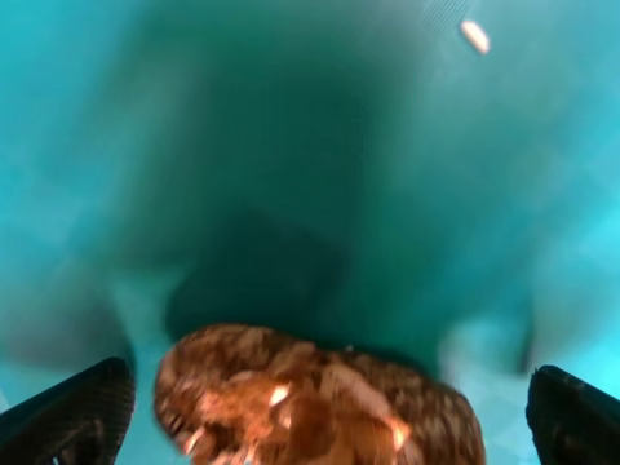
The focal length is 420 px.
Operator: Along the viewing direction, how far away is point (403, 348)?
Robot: I'd estimate 98 millimeters.
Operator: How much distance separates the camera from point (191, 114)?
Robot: It's 79 millimeters away.
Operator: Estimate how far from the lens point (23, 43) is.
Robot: I'd say 76 millimeters.
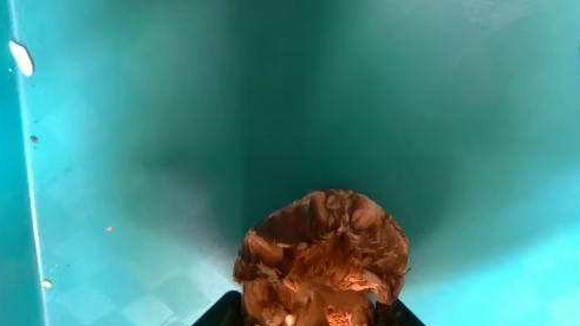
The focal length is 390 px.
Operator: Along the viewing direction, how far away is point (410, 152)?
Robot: I'd estimate 86 millimeters.
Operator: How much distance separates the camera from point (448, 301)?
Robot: It's 102 millimeters away.
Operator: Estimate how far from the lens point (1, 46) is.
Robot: I'd say 82 millimeters.
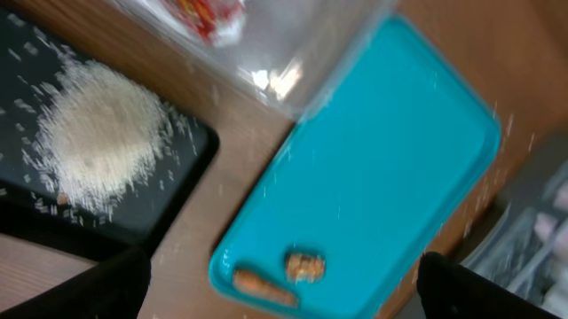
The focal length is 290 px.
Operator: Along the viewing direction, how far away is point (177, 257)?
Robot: I'd estimate 363 millimeters.
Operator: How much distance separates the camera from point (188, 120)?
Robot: It's 315 millimeters away.
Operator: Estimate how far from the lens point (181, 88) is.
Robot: I'd say 305 millimeters.
